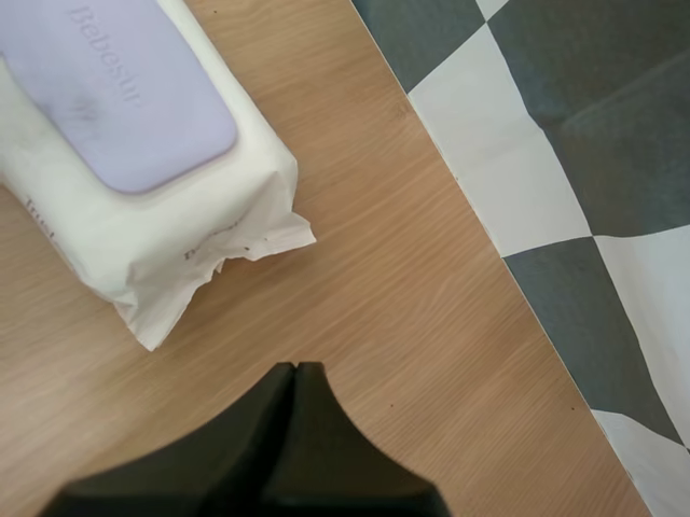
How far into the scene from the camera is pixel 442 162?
0.340 m

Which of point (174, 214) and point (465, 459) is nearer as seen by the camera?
point (174, 214)

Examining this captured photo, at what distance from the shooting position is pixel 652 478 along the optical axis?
0.340 m

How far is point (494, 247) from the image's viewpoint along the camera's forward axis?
34.8 centimetres

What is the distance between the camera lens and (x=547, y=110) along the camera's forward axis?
253 millimetres

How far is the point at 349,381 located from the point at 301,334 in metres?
0.048

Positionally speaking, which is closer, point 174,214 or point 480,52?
point 174,214

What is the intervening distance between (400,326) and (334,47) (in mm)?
216

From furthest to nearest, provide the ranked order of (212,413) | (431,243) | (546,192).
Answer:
1. (431,243)
2. (546,192)
3. (212,413)

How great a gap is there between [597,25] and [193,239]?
8.73 inches

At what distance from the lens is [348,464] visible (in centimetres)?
6.1

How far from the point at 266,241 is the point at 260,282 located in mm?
39

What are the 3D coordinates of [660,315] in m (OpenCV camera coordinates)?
(0.188, 0.032, 0.248)

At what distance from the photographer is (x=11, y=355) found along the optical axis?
0.721ft

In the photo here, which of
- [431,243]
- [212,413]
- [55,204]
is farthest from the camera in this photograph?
[431,243]

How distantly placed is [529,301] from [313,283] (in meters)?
0.190

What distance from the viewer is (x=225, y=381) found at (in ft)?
0.840

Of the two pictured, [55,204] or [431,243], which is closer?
[55,204]

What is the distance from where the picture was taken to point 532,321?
13.84 inches

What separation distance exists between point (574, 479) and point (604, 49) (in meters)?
0.326

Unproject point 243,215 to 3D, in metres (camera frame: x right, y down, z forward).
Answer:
(-0.055, -0.025, 0.220)

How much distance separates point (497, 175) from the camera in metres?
0.311

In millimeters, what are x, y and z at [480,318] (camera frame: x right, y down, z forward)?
(105, 44, 332)
